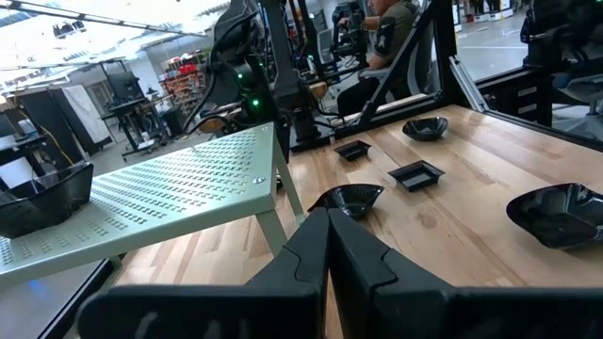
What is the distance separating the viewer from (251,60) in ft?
1.68

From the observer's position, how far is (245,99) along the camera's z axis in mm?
525

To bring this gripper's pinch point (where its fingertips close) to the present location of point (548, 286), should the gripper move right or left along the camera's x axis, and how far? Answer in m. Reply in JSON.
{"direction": "right", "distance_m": 0.206}

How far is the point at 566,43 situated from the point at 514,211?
65.2 centimetres

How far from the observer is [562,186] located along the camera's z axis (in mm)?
323

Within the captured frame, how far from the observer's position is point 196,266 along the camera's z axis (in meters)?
0.46

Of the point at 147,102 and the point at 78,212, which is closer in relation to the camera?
the point at 78,212

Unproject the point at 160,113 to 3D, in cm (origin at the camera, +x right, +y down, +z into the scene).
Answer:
(-192.9, -79.2, 408.5)

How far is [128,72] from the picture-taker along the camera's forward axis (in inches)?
164.84

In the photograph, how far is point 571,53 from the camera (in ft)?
2.37

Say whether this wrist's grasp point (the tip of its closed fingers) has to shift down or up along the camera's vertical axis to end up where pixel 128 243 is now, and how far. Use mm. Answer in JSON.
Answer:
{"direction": "down", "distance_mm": 38}

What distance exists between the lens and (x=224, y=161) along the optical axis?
1.138 ft

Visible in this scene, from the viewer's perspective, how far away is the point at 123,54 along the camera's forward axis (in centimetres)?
415.7

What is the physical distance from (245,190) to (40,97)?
4.36 meters

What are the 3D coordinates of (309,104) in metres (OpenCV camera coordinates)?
(0.014, -0.171, 0.764)

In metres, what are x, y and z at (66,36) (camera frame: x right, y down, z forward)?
(-3.077, -1.763, 3.905)

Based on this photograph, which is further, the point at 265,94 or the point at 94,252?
the point at 265,94

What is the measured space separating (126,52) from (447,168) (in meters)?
4.82

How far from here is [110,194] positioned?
37.2 cm

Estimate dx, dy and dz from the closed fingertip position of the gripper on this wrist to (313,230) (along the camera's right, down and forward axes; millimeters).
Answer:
(-8, -3, -24)

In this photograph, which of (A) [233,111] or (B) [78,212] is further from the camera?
(A) [233,111]

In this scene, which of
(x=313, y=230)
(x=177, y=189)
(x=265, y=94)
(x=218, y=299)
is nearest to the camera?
(x=218, y=299)

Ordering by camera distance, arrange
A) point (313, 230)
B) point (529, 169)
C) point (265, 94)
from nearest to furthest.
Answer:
point (313, 230)
point (529, 169)
point (265, 94)

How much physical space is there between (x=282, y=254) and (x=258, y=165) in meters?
0.23

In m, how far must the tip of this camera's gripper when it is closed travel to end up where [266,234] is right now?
0.15

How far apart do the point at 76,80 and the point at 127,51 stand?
76.5 cm

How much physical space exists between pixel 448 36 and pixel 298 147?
17.55 inches
